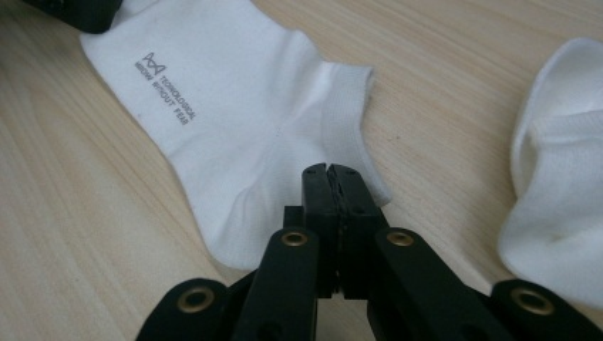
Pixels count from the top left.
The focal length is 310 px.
### Am I right that pixel (324,188) is closer to the camera than pixel (66,228), or not?
Yes.

### How far away from the viewer does pixel (243,63) sit in centimeters? Roughly is fine.
I'd say 14 cm.

### which is nearer, pixel (454,299) or pixel (260,236)
I'd say pixel (454,299).

### Pixel (400,64) is how far from the camera in centimeters? Roughly is fine.
About 14 cm.

### Report the depth value at pixel (414,58). (in centimeters) Roughly is fine.
Somewhere near 14 cm.

### What is the direct line distance between pixel (66,228) and pixel (260,236) in centimeters? Roughly is fine.
Approximately 8 cm.

### Measure the straight-line distance from pixel (324,188) to pixel (414,58). (in centimeters) Roughly is fine.
~9 cm

